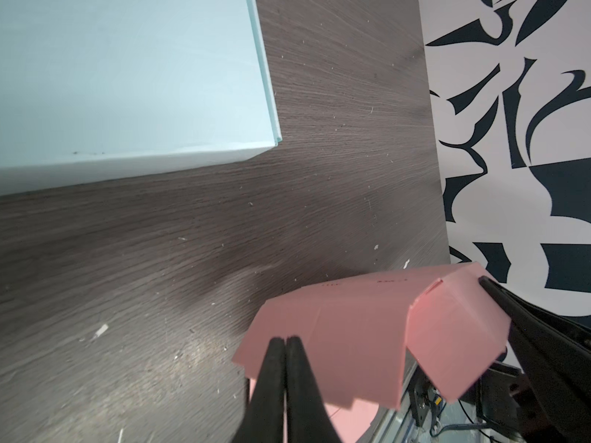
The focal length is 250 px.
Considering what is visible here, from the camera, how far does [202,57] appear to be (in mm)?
132

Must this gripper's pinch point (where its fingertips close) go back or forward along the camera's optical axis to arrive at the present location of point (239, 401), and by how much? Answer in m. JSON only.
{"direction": "back", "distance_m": 0.030}

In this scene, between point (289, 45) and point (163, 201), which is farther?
point (289, 45)

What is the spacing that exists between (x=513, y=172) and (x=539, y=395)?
0.585 m

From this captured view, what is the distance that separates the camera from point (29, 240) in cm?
11.1

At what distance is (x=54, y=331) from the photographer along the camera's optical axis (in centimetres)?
11.7

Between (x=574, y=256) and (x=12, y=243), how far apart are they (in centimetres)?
84.5

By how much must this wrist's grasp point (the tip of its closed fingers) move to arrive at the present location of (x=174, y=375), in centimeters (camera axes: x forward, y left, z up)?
(6.1, 7.2, -4.4)

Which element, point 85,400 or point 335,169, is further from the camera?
point 335,169

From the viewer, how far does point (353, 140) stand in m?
0.331

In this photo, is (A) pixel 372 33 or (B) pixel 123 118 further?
(A) pixel 372 33

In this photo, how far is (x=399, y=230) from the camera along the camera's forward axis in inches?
16.78

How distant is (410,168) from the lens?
477mm

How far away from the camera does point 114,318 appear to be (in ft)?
0.441

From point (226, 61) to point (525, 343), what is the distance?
24.9 centimetres

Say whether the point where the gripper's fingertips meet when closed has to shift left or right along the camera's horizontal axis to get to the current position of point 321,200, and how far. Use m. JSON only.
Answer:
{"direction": "right", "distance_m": 0.033}

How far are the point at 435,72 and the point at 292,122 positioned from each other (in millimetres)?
590

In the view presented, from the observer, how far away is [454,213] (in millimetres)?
679

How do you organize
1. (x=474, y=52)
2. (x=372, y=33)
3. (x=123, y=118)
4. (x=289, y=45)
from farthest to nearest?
1. (x=474, y=52)
2. (x=372, y=33)
3. (x=289, y=45)
4. (x=123, y=118)

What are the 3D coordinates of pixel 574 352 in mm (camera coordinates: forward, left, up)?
(152, -158, -70)

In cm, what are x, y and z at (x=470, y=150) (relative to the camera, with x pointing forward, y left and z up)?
(62.6, -42.7, 16.5)

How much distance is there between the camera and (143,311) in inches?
5.70

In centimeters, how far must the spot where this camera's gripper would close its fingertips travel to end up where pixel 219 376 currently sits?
11.3

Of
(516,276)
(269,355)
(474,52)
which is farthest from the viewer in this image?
(516,276)

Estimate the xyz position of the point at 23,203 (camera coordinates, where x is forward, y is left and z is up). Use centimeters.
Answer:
(10.9, 12.7, 0.8)

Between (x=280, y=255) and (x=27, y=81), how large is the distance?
18.3 centimetres

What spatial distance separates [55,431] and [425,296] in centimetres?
19.4
